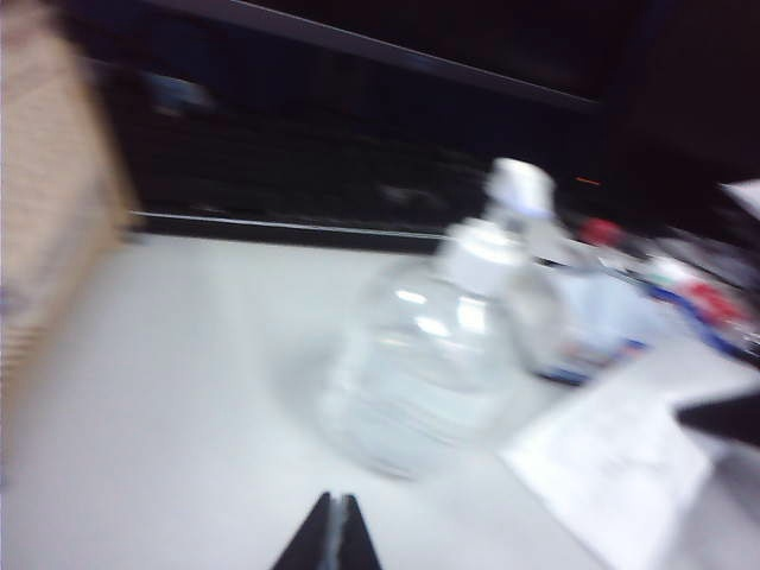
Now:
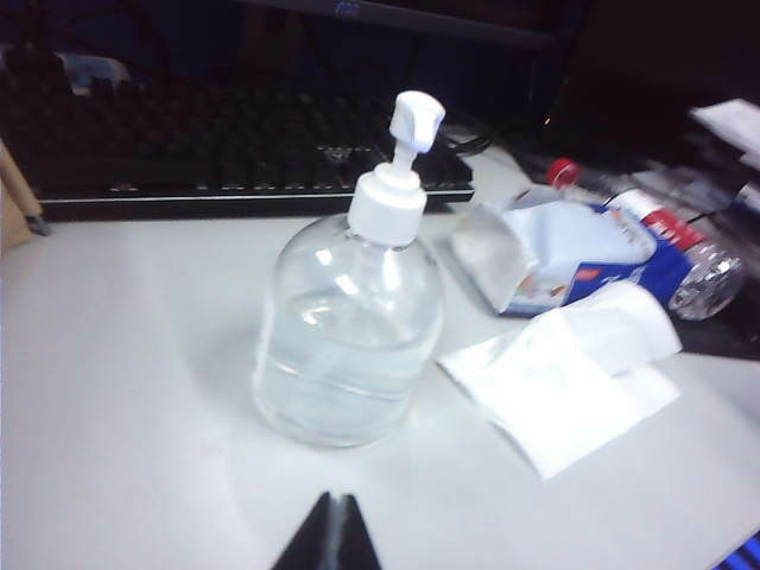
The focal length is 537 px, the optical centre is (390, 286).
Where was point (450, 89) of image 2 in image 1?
[503, 142]
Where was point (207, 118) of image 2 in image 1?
[284, 150]
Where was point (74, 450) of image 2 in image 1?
[161, 448]
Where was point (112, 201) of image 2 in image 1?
[197, 219]
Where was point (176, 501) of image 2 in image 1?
[250, 507]
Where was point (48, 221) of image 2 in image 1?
[137, 231]
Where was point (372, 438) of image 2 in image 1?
[423, 470]
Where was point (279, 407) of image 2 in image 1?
[346, 431]
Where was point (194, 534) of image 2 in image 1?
[265, 540]
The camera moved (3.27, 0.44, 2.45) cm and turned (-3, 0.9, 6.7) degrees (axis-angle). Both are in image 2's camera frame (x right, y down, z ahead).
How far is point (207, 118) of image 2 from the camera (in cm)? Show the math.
Same point in image 1: (284, 150)
Lens distortion: small
With the camera's turn undone = (284, 150) rotated by (3, -0.9, -6.7) degrees = (257, 133)
Parallax in x = 257 − 207 = 50 px
Pixels from centre = 257 − 390 = -133 px
Depth = (focal length × move right − pixels from centre × move ahead) ÷ parallax = (537 × 3.27 − (-133) × 2.45) ÷ 50 = (1755.99 − (-325.85)) ÷ 50 = 2081.84 ÷ 50 = 41.6 cm
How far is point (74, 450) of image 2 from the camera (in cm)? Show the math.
Same point in image 1: (161, 448)
Lens distortion: small
With the camera's turn undone = (161, 448) rotated by (3, -0.9, -6.7) degrees = (173, 444)
Parallax in x = 173 − 74 = 99 px
Pixels from centre = 173 − 390 = -217 px
Depth = (focal length × move right − pixels from centre × move ahead) ÷ parallax = (537 × 3.27 − (-217) × 2.45) ÷ 99 = (1755.99 − (-531.65)) ÷ 99 = 2287.64 ÷ 99 = 23.1 cm
